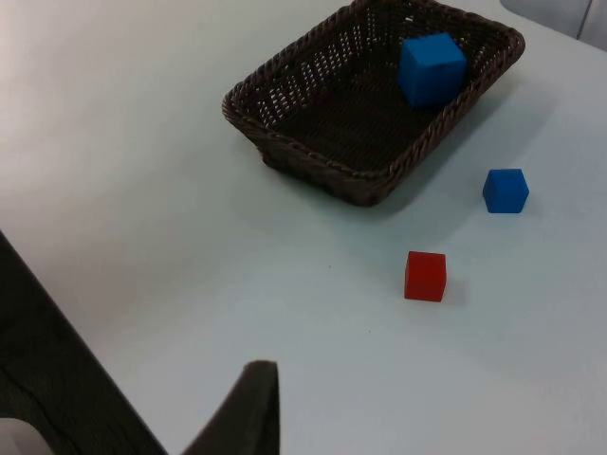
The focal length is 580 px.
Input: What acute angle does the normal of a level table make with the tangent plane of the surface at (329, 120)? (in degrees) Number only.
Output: 90
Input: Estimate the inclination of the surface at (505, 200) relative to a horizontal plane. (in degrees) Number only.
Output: 90
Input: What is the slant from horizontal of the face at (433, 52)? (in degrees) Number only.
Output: 2
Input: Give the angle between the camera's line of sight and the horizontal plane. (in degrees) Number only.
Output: 47
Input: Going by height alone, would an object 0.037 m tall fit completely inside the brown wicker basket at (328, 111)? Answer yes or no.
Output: Yes.
